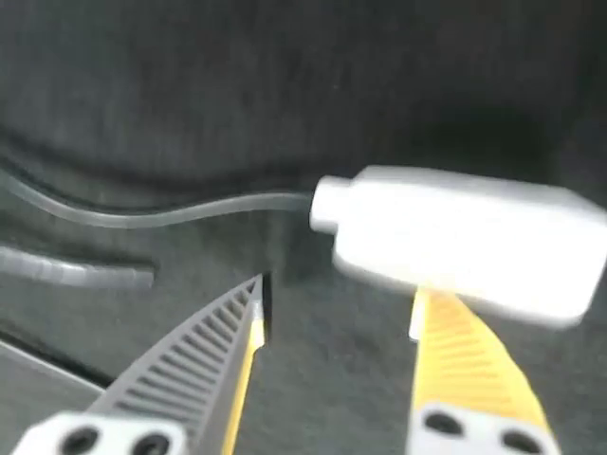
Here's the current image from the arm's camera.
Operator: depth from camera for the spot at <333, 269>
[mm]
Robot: Approx. 129 mm
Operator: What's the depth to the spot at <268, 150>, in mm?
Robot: Approx. 118 mm
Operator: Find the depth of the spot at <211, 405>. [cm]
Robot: Approx. 8.2 cm
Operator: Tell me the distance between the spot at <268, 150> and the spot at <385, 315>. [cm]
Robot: Approx. 6.1 cm
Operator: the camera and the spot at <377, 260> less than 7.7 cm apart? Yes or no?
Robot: No
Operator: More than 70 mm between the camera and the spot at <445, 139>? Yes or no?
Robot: Yes
